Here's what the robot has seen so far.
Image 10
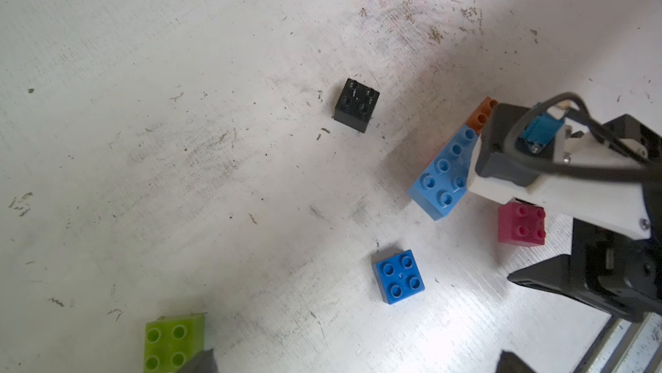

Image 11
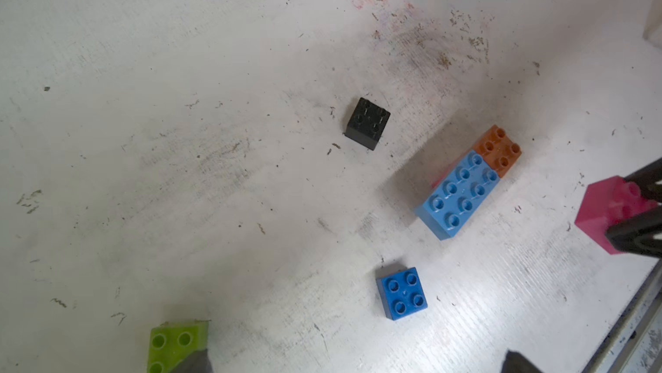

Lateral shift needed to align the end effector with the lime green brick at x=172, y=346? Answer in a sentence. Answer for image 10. It's 124mm left.
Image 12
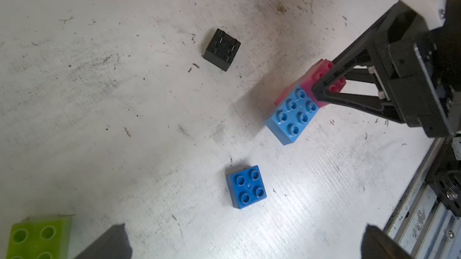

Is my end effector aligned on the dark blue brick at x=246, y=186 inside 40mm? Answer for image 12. No
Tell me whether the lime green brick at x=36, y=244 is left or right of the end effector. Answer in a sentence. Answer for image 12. For the lime green brick at x=36, y=244, it's left.
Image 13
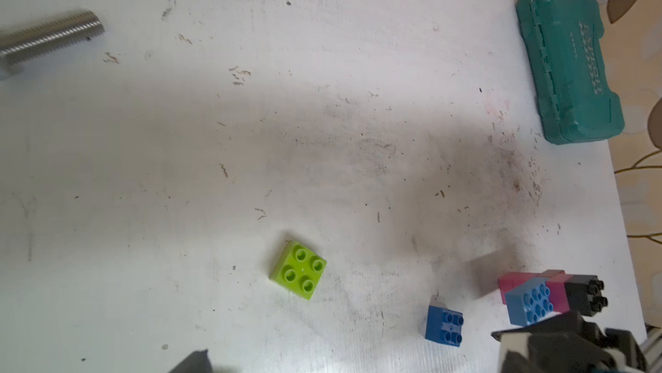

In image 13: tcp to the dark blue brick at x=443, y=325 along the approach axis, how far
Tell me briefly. Approximately 144mm.
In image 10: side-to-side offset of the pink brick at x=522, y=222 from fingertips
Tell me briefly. 142mm right, more or less.
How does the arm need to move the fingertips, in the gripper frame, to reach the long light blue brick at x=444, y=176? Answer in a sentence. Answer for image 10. That's 63mm right, 10mm up and 131mm forward.
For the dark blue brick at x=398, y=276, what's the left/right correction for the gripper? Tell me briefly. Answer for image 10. About 33mm right.
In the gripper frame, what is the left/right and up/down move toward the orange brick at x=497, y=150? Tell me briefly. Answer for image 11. 114mm right and 17mm up in the gripper frame.
